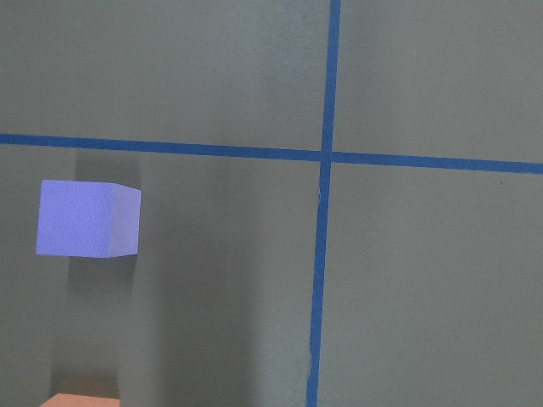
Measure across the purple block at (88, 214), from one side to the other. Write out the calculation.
Real size: about 6.1 cm
Opposite edges: (86, 257), (90, 181)
Size in the image = sqrt((90 - 86)^2 + (257 - 181)^2) = 76 px
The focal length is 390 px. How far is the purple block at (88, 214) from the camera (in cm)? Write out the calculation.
Distance = focal length * real size / size in the image = 390 * 6.1 / 76 = 31.3 cm
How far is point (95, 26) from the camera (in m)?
0.387
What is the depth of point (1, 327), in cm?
37.4
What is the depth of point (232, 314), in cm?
36.8
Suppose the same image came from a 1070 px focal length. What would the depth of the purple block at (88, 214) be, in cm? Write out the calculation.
Distance = focal length * real size / size in the image = 1070 * 6.1 / 76 = 85.9 cm
